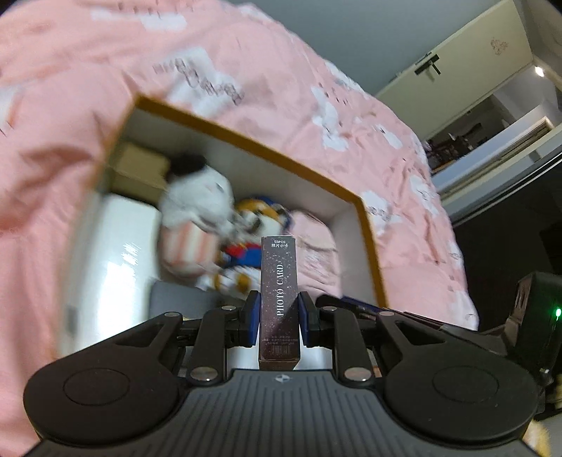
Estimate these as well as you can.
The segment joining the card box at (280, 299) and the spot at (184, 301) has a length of 12 centimetres.
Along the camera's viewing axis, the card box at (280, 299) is 14 centimetres out.
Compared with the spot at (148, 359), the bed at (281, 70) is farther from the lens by 36 centimetres.
